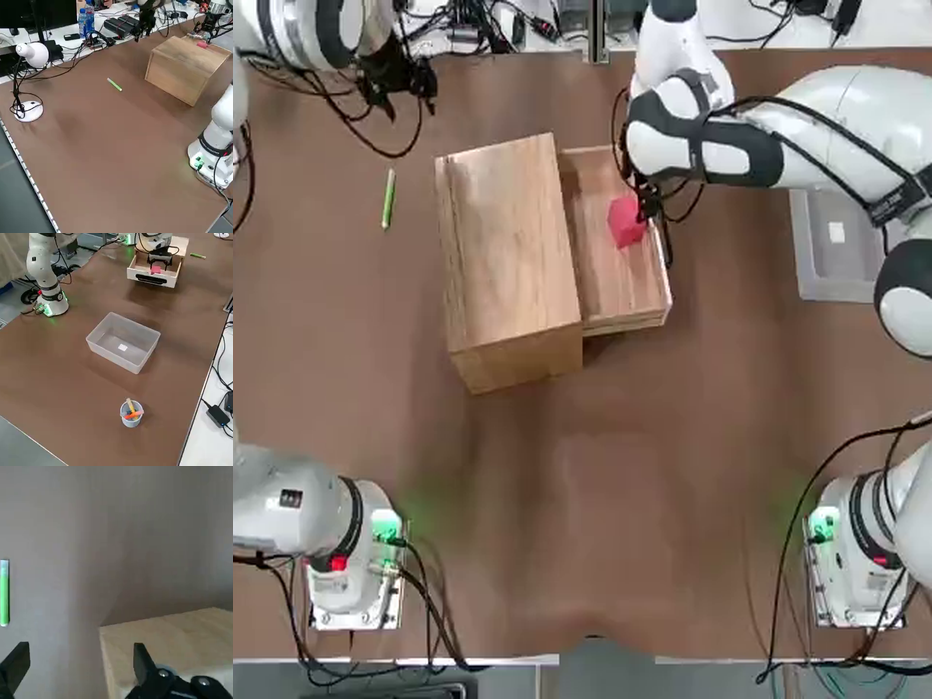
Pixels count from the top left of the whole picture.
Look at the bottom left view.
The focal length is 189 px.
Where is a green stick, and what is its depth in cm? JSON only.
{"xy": [4, 592], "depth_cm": 36.5}
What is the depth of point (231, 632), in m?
0.28
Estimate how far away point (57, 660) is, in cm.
38.4
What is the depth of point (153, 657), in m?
0.24
